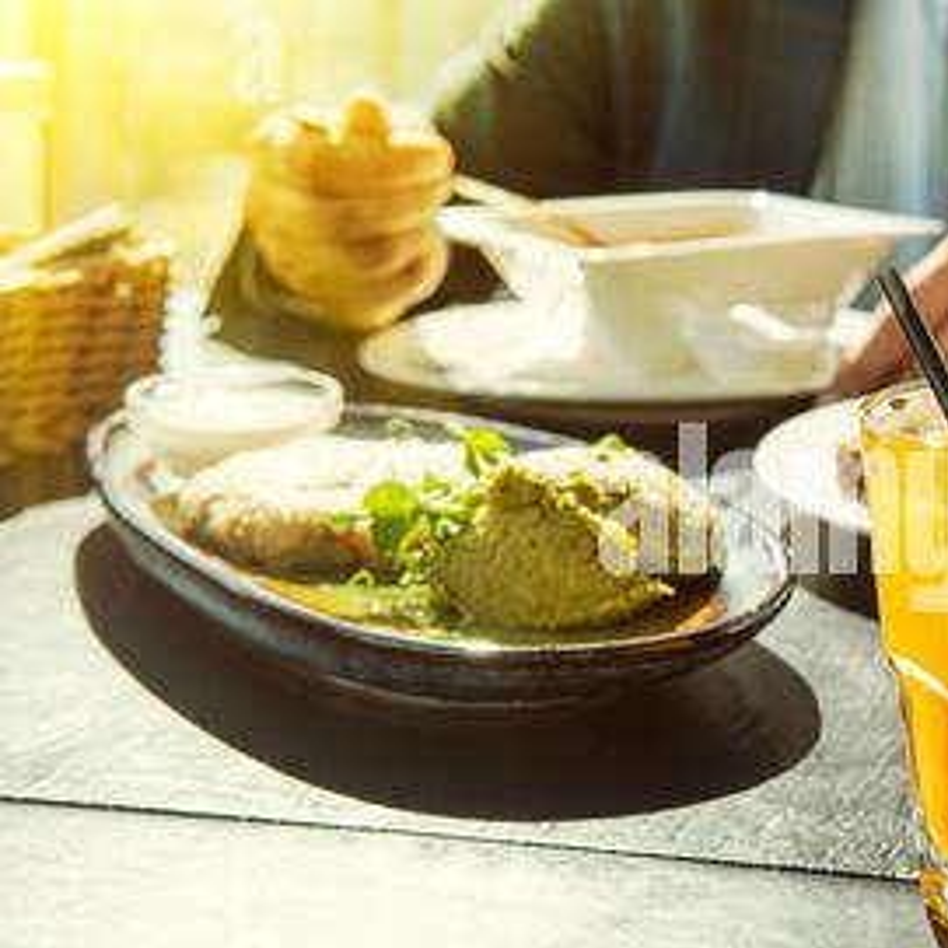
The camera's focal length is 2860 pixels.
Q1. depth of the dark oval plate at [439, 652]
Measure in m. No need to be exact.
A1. 0.76

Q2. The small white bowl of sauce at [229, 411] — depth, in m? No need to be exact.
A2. 0.98

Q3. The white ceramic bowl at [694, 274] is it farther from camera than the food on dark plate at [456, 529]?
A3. Yes.

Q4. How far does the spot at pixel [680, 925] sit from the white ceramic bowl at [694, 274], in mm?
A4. 482

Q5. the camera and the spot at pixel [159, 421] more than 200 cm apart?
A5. No.

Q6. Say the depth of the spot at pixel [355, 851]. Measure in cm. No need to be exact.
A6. 71

